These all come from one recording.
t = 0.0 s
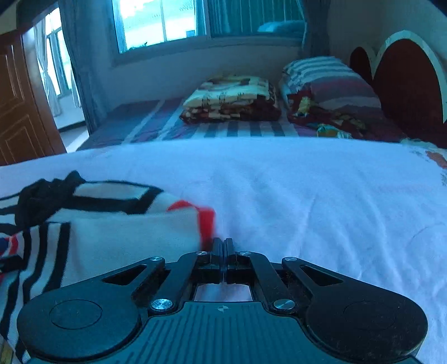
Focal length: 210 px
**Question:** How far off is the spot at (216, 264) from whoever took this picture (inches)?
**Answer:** In this image, the depth of the spot at (216, 264) is roughly 3.8in.

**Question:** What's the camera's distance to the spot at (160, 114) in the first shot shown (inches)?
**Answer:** From the lens, the spot at (160, 114) in the first shot shown is about 47.2in away.

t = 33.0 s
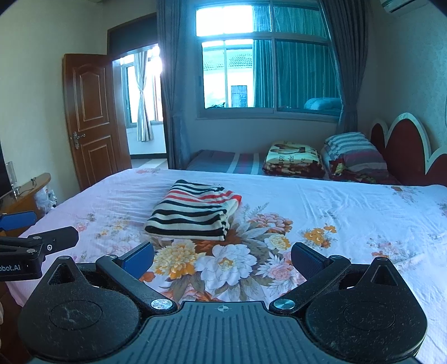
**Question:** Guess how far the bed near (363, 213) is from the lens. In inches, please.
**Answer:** From where the picture was taken, the bed near (363, 213) is about 22.2in away.

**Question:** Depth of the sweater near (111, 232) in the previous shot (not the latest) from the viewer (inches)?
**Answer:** In camera coordinates, the sweater near (111, 232) in the previous shot (not the latest) has a depth of 5.8in.

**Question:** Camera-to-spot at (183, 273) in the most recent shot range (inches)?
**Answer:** The distance from the camera to the spot at (183, 273) in the most recent shot is 13.8in.

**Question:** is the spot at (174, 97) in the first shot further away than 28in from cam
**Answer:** yes

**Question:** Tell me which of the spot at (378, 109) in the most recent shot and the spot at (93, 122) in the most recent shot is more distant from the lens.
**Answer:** Of the spot at (378, 109) in the most recent shot and the spot at (93, 122) in the most recent shot, the one farther from the camera is the spot at (93, 122) in the most recent shot.

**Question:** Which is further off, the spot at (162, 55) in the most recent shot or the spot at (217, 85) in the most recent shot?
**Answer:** Ranking the spot at (162, 55) in the most recent shot and the spot at (217, 85) in the most recent shot by depth, the farther comes out as the spot at (217, 85) in the most recent shot.

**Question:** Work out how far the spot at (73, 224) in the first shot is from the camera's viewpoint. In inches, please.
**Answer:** The spot at (73, 224) in the first shot lies at roughly 6.0in from the camera.

